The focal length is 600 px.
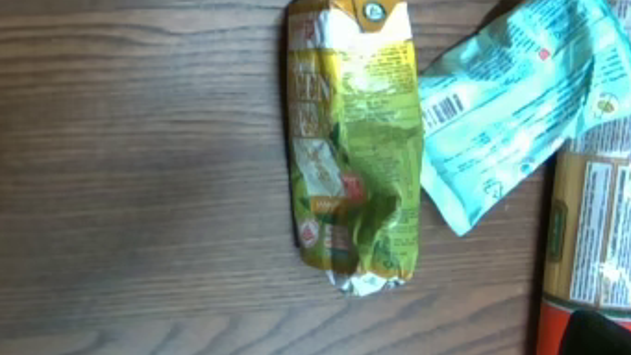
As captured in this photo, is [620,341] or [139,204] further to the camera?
[139,204]

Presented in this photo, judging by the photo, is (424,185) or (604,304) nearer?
(424,185)

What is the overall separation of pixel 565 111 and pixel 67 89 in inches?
9.73

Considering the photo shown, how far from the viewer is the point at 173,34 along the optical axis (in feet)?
0.93

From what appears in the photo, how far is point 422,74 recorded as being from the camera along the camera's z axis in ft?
1.03

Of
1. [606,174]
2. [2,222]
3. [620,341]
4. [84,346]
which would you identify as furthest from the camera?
[606,174]

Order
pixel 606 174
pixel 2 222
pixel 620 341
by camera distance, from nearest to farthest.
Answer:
1. pixel 620 341
2. pixel 2 222
3. pixel 606 174

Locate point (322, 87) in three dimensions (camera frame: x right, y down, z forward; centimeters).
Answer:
(0.3, -3.9, 26.3)

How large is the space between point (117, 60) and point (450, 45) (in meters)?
0.17

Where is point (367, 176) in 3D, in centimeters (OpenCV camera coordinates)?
(2.2, -0.1, 27.1)

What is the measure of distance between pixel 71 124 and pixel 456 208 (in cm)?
19.7

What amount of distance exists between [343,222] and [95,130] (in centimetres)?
12.7

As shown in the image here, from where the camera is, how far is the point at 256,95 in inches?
11.80

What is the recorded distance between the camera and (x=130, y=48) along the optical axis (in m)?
0.28

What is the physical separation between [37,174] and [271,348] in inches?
6.01

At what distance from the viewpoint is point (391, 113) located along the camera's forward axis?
265 mm

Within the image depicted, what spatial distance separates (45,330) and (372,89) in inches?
7.92

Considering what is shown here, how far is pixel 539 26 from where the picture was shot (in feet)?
1.00

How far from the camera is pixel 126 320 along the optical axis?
306 mm

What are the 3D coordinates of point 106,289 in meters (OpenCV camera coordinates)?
(-0.107, 0.057, 0.299)

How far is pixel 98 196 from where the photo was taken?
0.948 feet

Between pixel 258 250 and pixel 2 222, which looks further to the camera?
pixel 258 250

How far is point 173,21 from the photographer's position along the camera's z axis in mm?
281
